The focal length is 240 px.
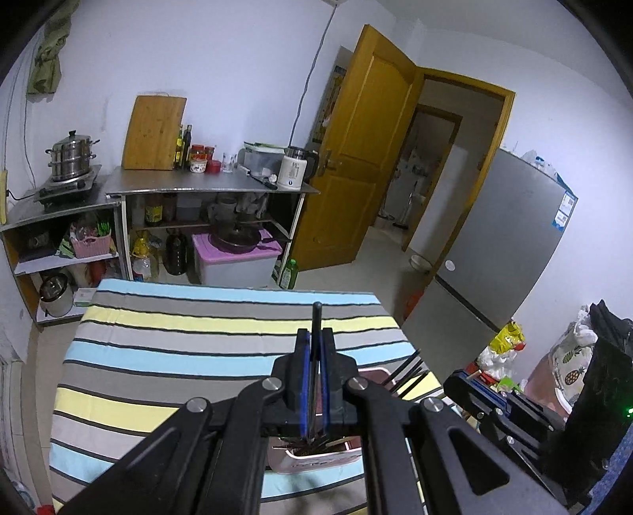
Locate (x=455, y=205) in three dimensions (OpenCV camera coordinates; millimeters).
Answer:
(1692, -798, 2472)

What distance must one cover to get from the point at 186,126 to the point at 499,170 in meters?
1.67

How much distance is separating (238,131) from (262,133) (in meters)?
0.17

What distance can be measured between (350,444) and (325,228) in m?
1.65

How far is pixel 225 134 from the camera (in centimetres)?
127.6

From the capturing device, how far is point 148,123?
2.995 feet

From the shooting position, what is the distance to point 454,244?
1.08 metres

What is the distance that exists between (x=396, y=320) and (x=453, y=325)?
68.6 cm

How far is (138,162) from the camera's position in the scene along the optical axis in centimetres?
99.6

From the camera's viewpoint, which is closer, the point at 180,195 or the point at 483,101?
the point at 180,195

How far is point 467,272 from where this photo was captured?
1.04 metres

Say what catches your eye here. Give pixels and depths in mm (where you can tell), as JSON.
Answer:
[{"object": "striped cloth", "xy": [159, 357], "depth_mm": 333}, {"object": "thin black utensil handle", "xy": [317, 316]}, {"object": "pink utensil holder", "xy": [317, 461]}, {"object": "yellow door", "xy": [364, 157], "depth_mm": 1627}, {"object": "grey fridge", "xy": [506, 246], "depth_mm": 863}]

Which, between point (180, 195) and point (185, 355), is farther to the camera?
point (180, 195)

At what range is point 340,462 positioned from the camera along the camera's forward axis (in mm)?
277

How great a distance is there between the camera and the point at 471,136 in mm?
2055

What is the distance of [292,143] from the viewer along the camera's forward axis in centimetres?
160.2

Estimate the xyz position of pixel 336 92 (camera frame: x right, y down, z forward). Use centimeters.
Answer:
(17.0, -128.5, 139.1)

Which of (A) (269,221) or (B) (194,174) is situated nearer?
(B) (194,174)
